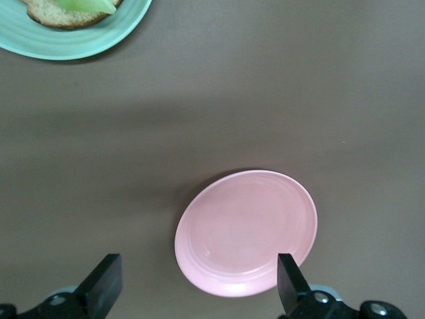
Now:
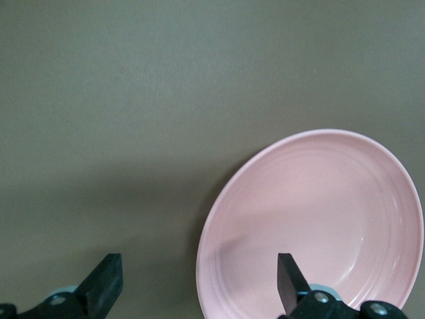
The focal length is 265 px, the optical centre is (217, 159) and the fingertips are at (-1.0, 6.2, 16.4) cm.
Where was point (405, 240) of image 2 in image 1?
[305, 235]
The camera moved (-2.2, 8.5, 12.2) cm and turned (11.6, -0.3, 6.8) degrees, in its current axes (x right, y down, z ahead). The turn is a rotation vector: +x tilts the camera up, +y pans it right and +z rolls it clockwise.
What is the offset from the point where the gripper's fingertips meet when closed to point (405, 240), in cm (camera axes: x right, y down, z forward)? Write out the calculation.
Same point in image 1: (305, 235)
Lens distortion: small
Corrected for the turn = (305, 235) rotated by (-11.6, 0.3, -6.8) degrees = (326, 285)
Shift in x = 326 − 405 = -79 px
Pixels from centre = 326 − 217 = 109 px
Depth = (focal length × move right − pixels from centre × move ahead) / shift = (265 × (-2.2) − 109 × 12.2) / (-79) = (-583 − 1329.8) / (-79) = -1912.8 / (-79) = 24.2 cm
Right of the camera ≈ 17.4 cm
Down from the camera ≈ 7.4 cm
From the fingertips = (right, down, depth) − fingertips = (17.4, 7.4, 24.2) − (-1.0, 6.2, 16.4) = (18.4, 1.2, 7.8) cm
If I closed now, would that point be between the fingertips? no
